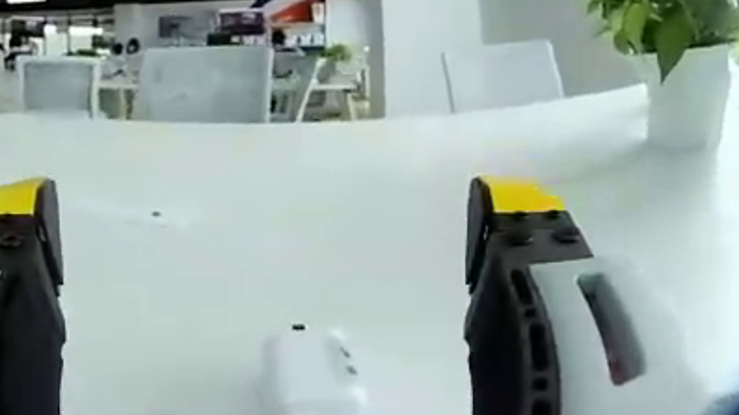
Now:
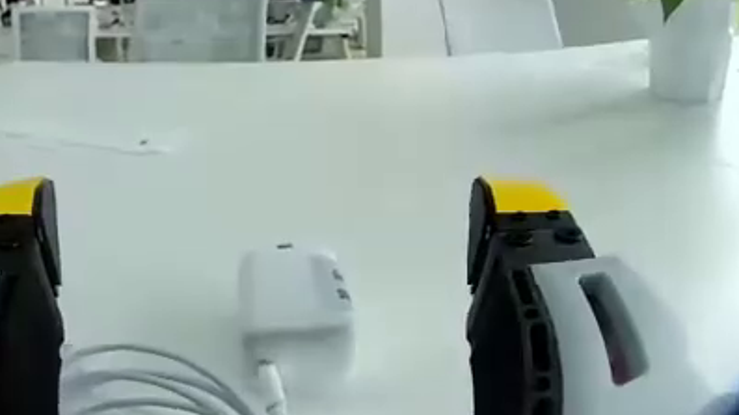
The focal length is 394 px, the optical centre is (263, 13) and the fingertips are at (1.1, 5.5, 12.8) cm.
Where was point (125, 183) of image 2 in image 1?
[138, 257]
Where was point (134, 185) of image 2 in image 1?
[148, 259]
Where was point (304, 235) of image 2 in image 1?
[316, 310]
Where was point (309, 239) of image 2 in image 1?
[322, 321]
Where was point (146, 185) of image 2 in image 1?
[159, 260]
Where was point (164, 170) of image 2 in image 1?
[176, 245]
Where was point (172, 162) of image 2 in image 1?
[184, 238]
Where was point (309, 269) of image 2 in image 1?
[323, 348]
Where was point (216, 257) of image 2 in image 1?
[234, 332]
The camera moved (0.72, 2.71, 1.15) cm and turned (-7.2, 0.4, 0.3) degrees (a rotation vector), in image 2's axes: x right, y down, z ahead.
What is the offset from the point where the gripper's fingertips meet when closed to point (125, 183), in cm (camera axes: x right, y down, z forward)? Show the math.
Match in image 1: (138, 257)
Lens distortion: too large to triangulate
Estimated depth: about 25.5 cm
Right of the camera: about -10.0 cm
Down from the camera: about 12.4 cm
Offset = (right, down, depth) - fingertips = (-10.0, 12.4, 25.5) - (1.1, 5.5, 12.8) = (-11.1, 6.9, 12.7) cm
Is that point where the fingertips would close? no
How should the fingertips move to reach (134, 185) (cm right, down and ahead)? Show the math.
Match in image 1: (148, 259)
Lens distortion: too large to triangulate
Estimated depth: about 25.2 cm
Right of the camera: about -9.2 cm
Down from the camera: about 12.3 cm
Offset = (right, down, depth) - fingertips = (-9.2, 12.3, 25.2) - (1.1, 5.5, 12.8) = (-10.3, 6.8, 12.4) cm
Is that point where the fingertips would close? no
